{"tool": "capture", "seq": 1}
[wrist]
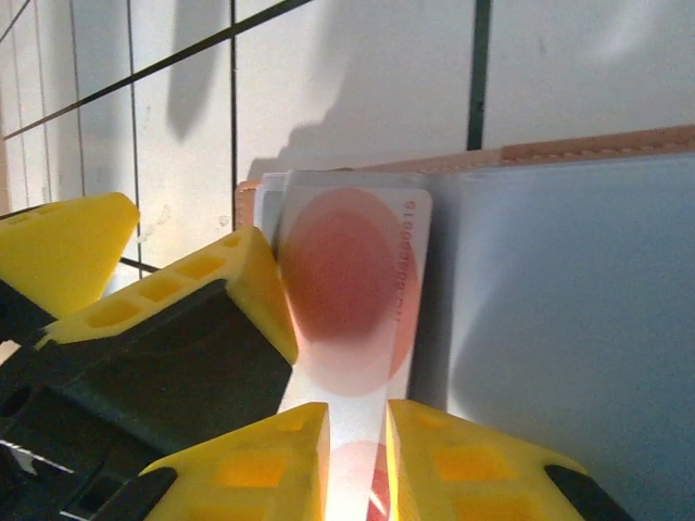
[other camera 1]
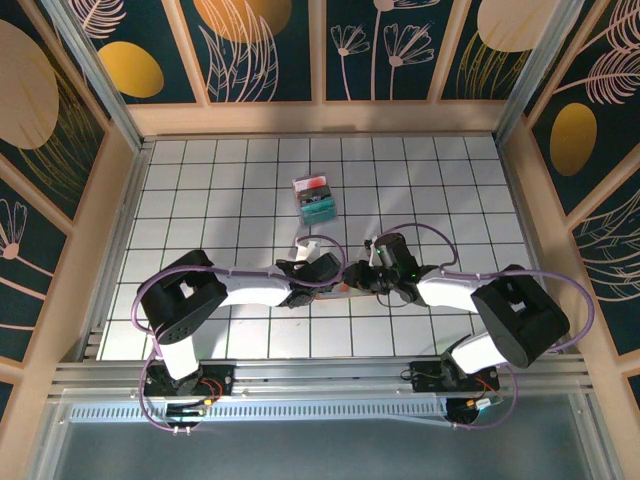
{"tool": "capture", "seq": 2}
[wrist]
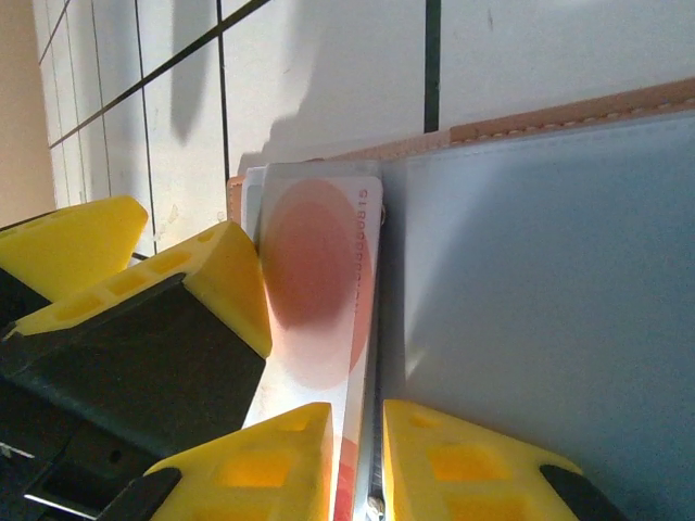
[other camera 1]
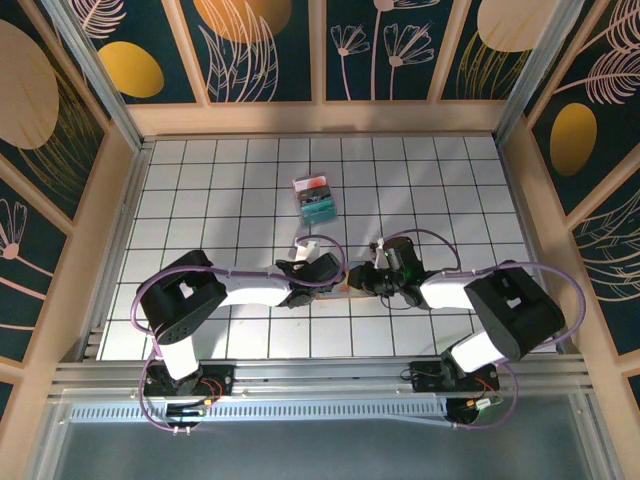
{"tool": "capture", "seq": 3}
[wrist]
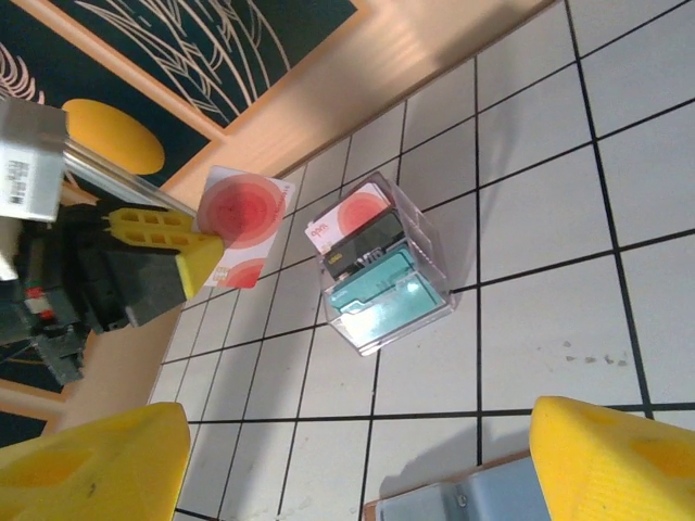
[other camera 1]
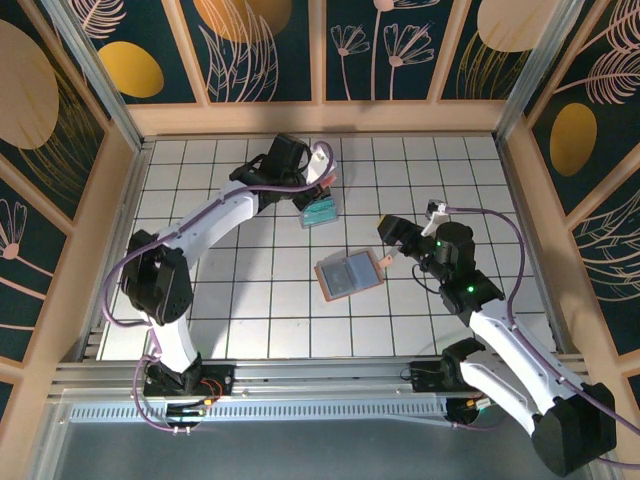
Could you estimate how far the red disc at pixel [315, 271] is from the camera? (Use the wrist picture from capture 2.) about 4.2 inches
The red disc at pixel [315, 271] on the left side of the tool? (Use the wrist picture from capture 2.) yes
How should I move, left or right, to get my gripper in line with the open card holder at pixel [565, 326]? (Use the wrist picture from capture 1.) right
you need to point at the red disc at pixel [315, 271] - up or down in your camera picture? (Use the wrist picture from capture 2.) up
